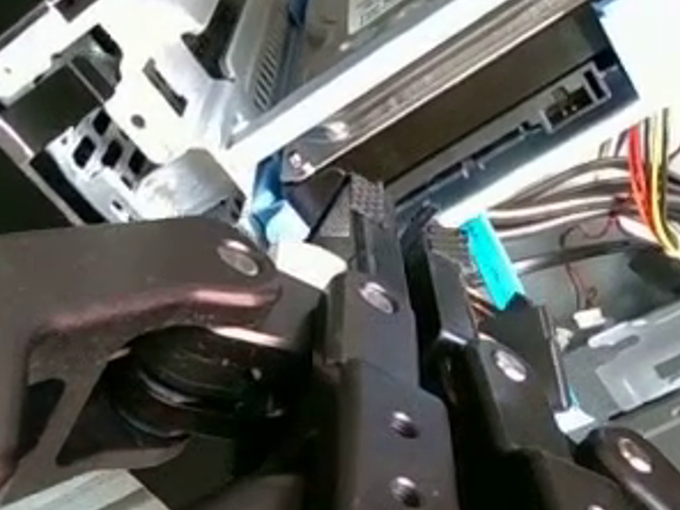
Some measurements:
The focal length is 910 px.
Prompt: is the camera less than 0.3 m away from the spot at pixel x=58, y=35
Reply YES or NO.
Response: YES.

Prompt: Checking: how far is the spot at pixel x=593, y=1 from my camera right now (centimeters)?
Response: 16.4 cm.

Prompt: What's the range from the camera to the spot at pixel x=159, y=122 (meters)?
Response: 0.173 m.

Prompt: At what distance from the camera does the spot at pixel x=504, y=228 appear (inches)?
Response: 11.3 in.

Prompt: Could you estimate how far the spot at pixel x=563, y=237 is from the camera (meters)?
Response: 0.358 m.

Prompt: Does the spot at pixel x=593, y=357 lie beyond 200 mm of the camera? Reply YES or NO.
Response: YES.

